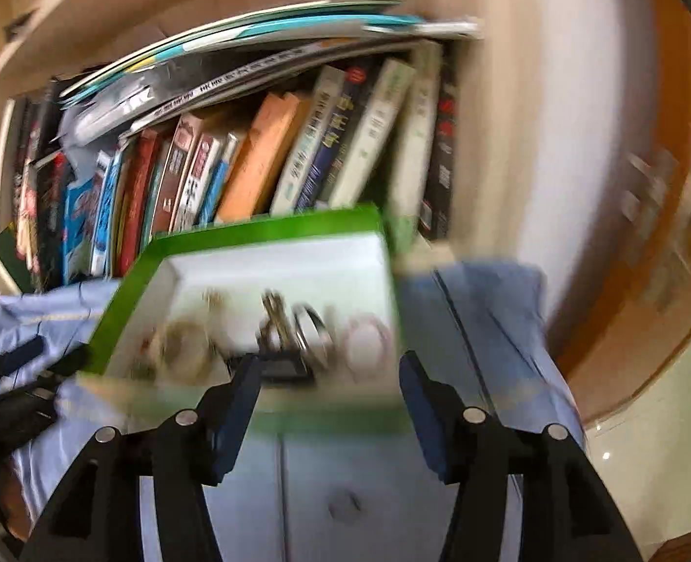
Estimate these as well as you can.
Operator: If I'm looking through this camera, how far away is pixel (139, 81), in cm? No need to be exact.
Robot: It's roughly 16 cm from the lens.
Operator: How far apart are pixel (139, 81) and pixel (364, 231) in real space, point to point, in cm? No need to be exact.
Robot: About 27 cm.
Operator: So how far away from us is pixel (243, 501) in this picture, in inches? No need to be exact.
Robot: Around 7 in.
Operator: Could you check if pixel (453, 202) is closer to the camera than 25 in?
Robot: Yes.
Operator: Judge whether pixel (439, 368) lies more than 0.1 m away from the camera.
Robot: Yes.
